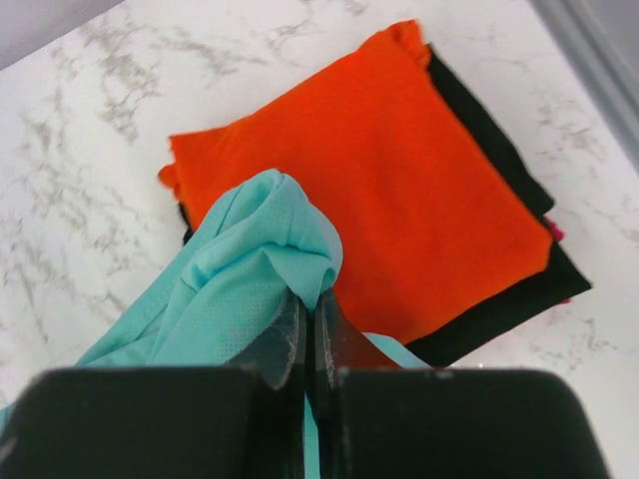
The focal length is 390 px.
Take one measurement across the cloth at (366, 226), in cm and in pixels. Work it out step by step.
True size ≈ 20.0 cm
Edges: (290, 91), (426, 333)
Apparent size = √((426 − 290)² + (333 − 91)²) = 278 px
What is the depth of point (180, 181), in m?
0.288
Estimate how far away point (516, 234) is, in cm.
23.5
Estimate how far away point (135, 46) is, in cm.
37.3
